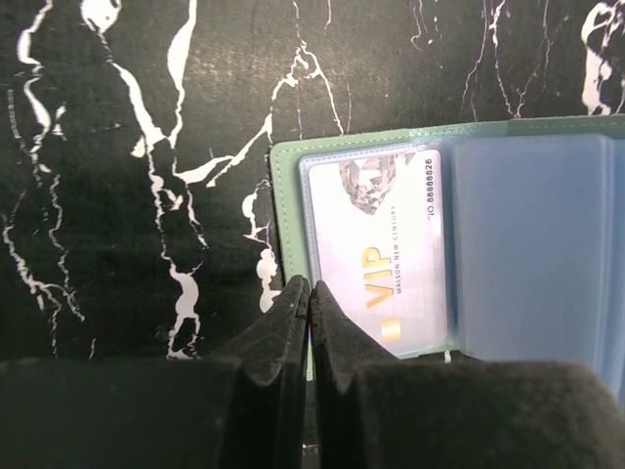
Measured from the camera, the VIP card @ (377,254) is 19 centimeters away.
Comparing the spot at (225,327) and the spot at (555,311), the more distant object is the spot at (225,327).
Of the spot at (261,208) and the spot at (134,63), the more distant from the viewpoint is the spot at (261,208).
